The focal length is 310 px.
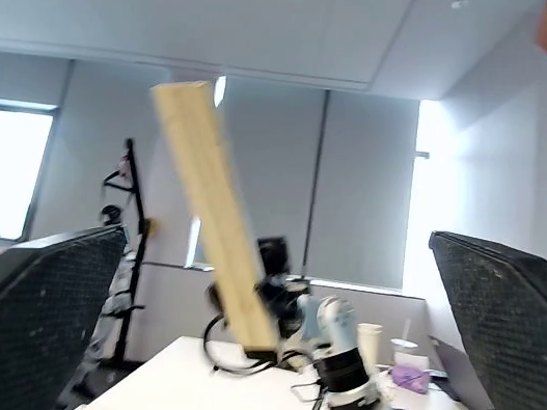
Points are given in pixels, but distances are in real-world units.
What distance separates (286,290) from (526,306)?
31.9 centimetres

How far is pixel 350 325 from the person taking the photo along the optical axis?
1.295ft

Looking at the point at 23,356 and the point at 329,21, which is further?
the point at 329,21

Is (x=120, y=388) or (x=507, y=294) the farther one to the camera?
(x=120, y=388)

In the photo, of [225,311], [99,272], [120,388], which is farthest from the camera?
[120,388]

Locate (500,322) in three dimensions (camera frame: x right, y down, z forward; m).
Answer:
(0.049, 0.025, 0.065)

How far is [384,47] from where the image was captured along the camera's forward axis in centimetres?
197.5

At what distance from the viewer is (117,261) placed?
0.305 ft

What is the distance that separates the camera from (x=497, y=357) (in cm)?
6.7

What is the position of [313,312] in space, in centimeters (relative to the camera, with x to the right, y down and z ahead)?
(5.0, 13.3, 38.3)

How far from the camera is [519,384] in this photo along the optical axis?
0.060 meters

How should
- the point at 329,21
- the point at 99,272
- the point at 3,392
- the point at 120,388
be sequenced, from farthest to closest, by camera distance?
the point at 329,21 → the point at 120,388 → the point at 99,272 → the point at 3,392

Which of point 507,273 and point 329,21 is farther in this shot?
point 329,21

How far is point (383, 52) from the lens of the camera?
79.88 inches

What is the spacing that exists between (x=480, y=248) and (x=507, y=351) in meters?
0.022

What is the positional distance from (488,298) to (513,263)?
11mm

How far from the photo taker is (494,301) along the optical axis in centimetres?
6.7

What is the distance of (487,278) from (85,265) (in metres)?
0.094

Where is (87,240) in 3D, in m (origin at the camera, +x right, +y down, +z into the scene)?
(-0.045, 0.009, 0.079)

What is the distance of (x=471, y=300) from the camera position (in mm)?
75

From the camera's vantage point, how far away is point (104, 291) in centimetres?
8.8

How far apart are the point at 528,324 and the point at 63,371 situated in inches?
3.84
